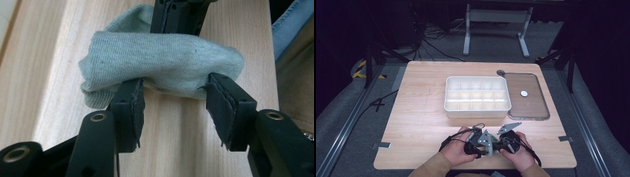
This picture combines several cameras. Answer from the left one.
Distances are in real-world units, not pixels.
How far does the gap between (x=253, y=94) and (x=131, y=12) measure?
0.102 metres

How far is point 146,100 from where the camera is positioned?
5.22 inches

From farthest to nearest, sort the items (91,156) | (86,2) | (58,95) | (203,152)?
(86,2) > (58,95) > (203,152) > (91,156)

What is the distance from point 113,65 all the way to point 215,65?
49 mm

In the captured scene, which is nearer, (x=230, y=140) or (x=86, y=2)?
(x=230, y=140)

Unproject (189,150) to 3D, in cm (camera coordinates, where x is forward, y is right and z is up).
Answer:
(12.1, 2.2, -4.3)

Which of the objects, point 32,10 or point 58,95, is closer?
point 58,95

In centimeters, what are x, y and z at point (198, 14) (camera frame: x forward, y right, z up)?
(9.1, 2.2, 3.8)

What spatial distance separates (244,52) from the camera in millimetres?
135

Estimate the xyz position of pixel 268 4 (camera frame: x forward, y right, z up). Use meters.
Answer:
(0.144, 0.093, 0.070)

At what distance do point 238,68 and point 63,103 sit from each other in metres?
0.125

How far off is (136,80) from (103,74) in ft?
0.052

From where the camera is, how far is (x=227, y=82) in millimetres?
84

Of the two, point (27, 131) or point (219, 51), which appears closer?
point (219, 51)

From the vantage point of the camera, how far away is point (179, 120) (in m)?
0.127

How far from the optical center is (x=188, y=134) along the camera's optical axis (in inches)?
4.86

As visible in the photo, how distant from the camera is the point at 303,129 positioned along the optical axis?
133 millimetres

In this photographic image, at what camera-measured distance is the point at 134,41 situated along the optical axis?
8.3 cm

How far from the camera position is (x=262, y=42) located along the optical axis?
13.6cm

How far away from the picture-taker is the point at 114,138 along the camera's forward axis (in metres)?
0.062

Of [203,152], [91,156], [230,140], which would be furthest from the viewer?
[203,152]

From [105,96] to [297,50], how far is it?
0.208 meters

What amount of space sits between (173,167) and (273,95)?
0.088 meters
